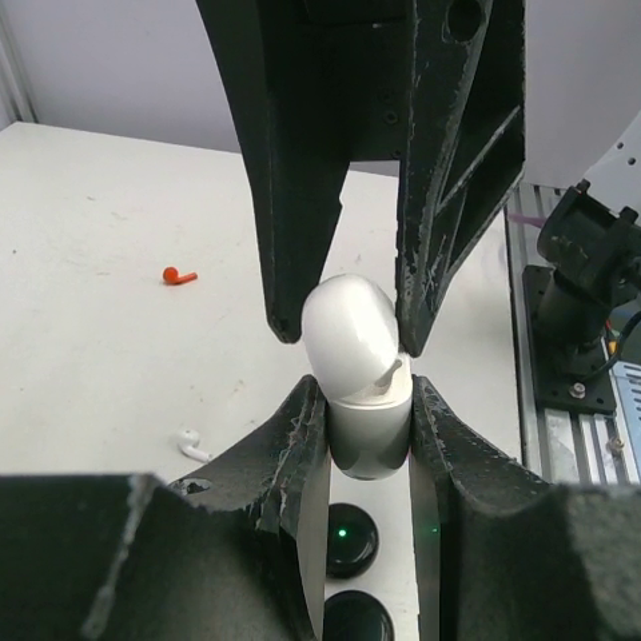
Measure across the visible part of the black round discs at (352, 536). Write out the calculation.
Physical size ~ 4.4 cm
Endpoints: (351, 577), (354, 505)
Size in the image = sqrt((354 - 351)**2 + (577 - 505)**2) = 72 px
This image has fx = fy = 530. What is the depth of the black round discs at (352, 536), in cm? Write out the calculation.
Depth = focal length * physical size / size in the image = 530 * 4.4 / 72 = 32.4 cm
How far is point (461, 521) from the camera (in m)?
0.055
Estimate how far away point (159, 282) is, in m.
0.522
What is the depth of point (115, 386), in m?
0.426
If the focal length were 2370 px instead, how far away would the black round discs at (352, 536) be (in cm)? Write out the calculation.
Depth = focal length * physical size / size in the image = 2370 * 4.4 / 72 = 144.8 cm
